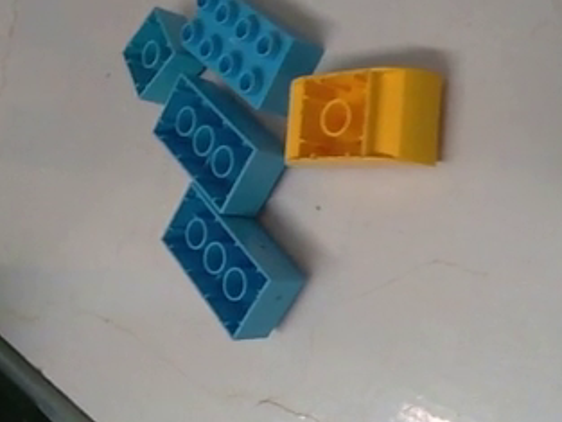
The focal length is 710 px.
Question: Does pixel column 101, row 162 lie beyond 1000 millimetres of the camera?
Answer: no

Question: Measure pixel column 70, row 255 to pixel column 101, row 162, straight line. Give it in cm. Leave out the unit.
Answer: 5.9

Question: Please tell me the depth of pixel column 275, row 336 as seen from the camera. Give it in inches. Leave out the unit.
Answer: 11.4

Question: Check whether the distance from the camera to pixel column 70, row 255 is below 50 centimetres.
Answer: yes

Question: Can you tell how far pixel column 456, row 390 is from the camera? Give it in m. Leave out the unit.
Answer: 0.230

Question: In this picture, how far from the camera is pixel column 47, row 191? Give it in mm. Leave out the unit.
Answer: 435

